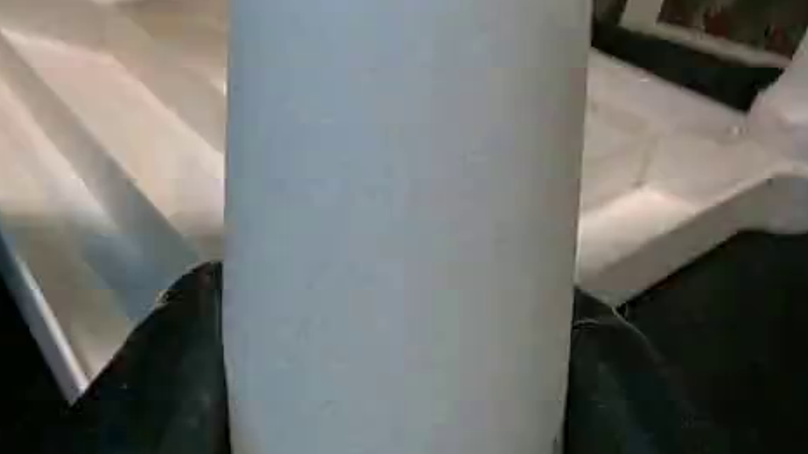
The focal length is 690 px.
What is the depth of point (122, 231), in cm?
26.4
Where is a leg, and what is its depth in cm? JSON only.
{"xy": [399, 236], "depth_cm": 7.0}
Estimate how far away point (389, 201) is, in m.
0.070
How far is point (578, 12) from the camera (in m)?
0.076
